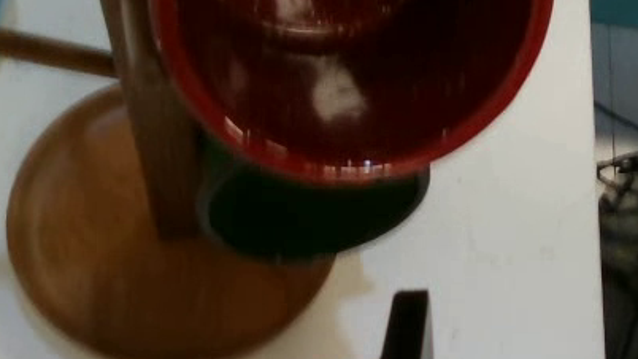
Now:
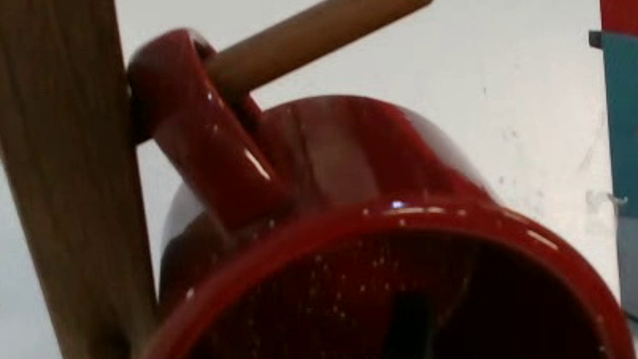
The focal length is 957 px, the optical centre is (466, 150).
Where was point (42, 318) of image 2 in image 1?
hidden
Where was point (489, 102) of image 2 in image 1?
out of view
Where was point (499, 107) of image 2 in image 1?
out of view
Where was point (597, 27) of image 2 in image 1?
out of view
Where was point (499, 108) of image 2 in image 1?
out of view
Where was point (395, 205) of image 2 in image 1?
out of view
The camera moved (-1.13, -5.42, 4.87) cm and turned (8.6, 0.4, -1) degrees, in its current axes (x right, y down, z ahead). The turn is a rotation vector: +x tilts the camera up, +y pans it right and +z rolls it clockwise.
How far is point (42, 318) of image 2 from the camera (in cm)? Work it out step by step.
In image 1: hidden, so can't triangulate
Depth ≈ 43.5 cm
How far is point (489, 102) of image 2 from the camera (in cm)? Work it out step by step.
In image 1: out of view, so can't triangulate
Depth ≈ 55.3 cm
